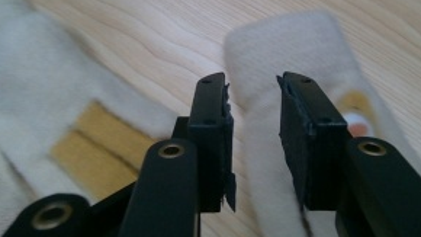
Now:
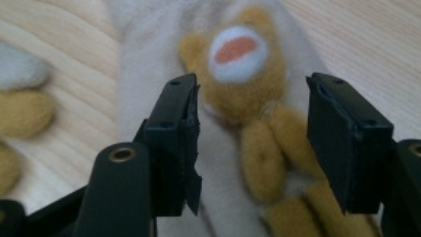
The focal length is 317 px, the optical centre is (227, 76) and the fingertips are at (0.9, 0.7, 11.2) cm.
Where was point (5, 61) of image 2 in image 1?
[153, 115]
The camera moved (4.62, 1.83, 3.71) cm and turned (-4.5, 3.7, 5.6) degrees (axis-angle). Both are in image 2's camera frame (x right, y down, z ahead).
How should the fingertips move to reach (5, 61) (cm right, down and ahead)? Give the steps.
Match in image 1: (153, 115)
Lens distortion: small
Corrected for the turn = (153, 115) rotated by (4.5, -3.7, -5.6) degrees = (135, 98)
Parallax in x = 135 - 5 = 130 px
Pixels from centre = 135 - 227 = -92 px
Depth = (focal length * move right - pixels from centre * move ahead) / parallax = (317 * 4.62 - (-92) * 3.71) / 130 = (1464.54 - (-341.32)) / 130 = 1805.86 / 130 = 13.9 cm
Right of the camera = (x - centre x) * depth / focal length = (5 - 227) * 13.9 / 317 = -9.7 cm
Down from the camera = (y - centre y) * depth / focal length = (61 - 76) * 13.9 / 317 = -0.7 cm
Offset = (right, down, depth) - fingertips = (-9.7, -0.7, 13.9) - (0.9, 0.7, 11.2) = (-10.6, -1.4, 2.7) cm
Is that point where the fingertips would close? no
